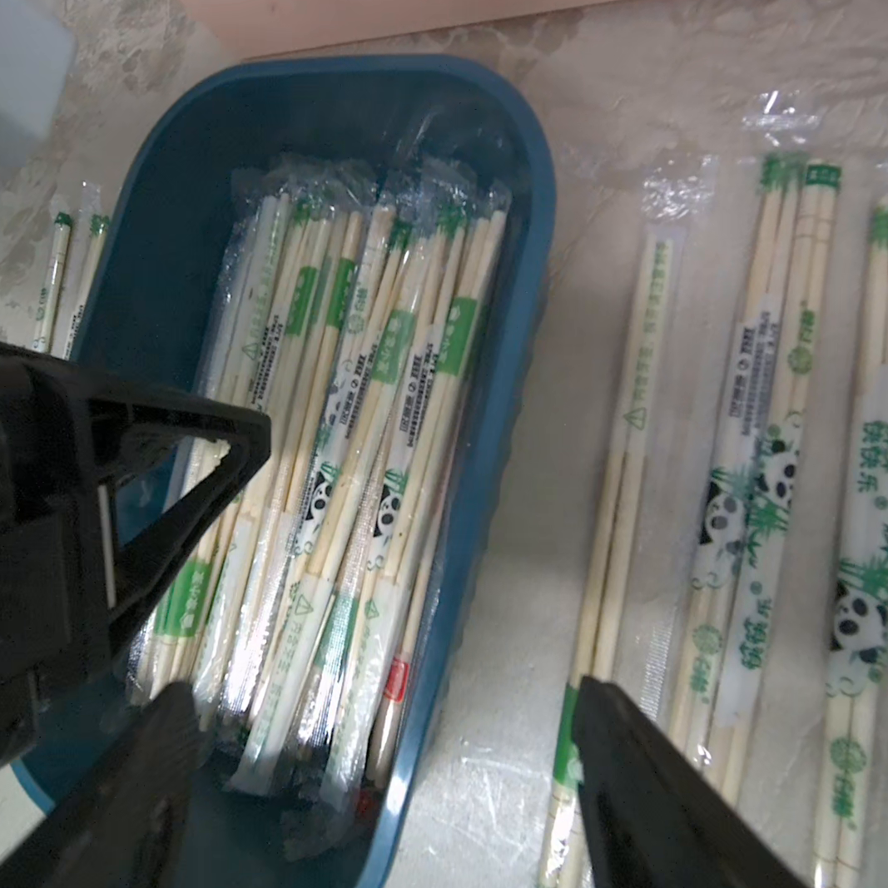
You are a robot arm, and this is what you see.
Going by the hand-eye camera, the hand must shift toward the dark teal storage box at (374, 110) up.
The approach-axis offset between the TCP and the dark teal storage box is 15 centimeters.
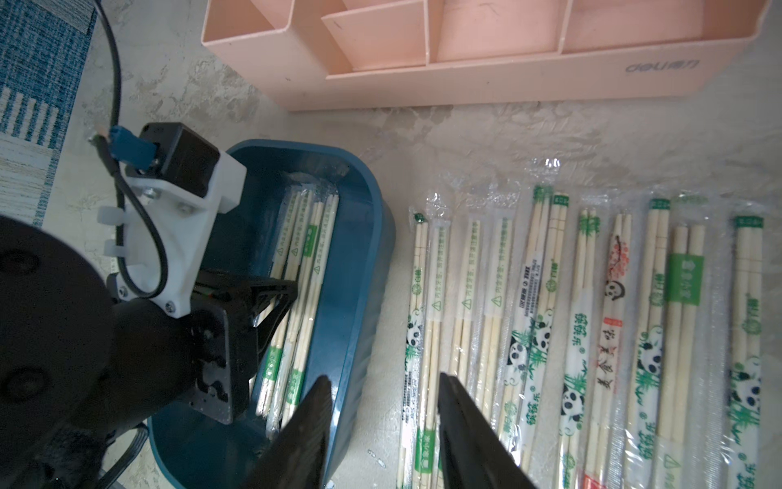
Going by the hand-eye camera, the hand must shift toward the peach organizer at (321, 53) up.
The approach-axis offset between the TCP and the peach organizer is 18 centimeters.
